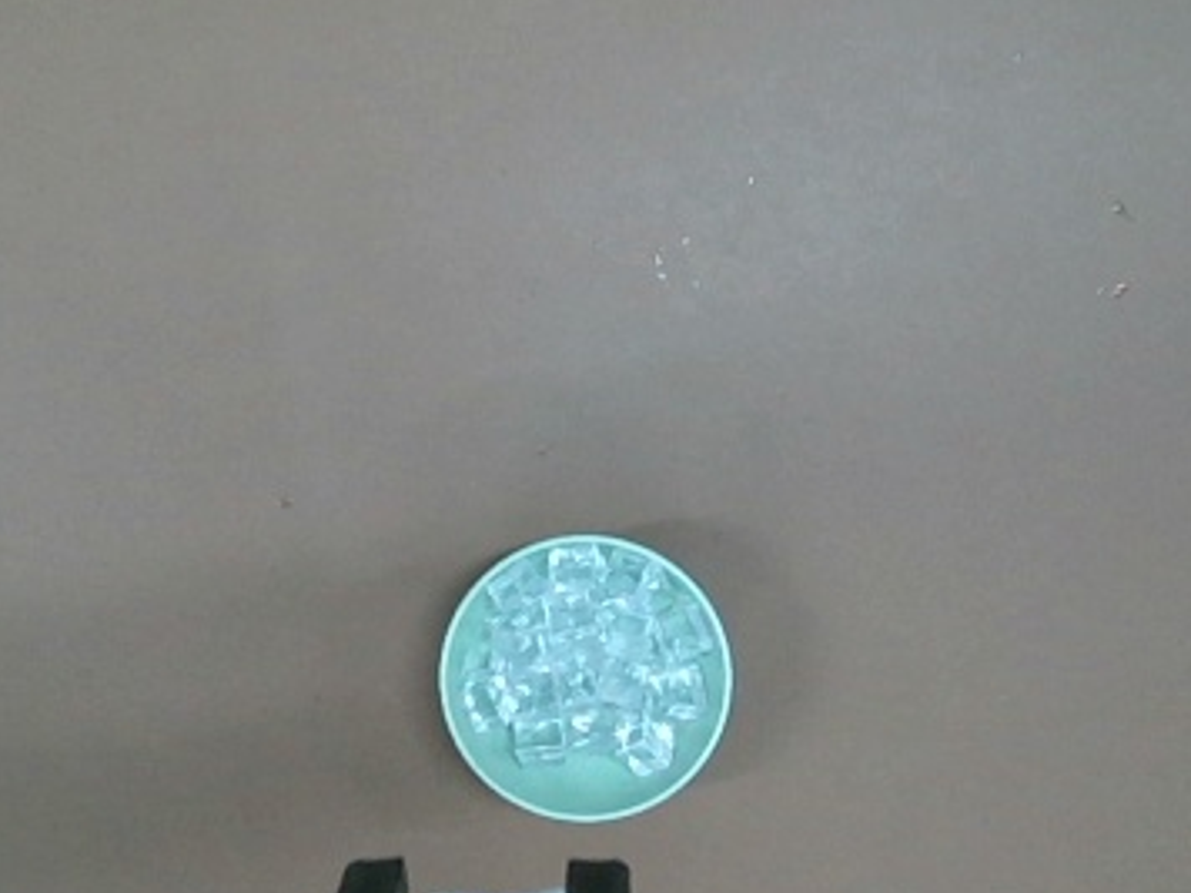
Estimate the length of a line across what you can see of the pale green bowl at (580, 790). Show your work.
Physical size ≈ 13.5 cm
Edge pixels: (439, 678), (730, 678)
Size in pixels = 730 - 439 = 291 px
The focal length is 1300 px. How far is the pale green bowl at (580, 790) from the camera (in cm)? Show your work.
Distance = focal length * physical size / size in pixels = 1300 * 13.5 / 291 = 60.3 cm
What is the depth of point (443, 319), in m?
0.63
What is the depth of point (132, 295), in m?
0.64
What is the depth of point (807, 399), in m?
0.63
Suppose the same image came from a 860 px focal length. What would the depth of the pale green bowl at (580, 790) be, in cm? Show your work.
Distance = focal length * physical size / size in pixels = 860 * 13.5 / 291 = 39.9 cm
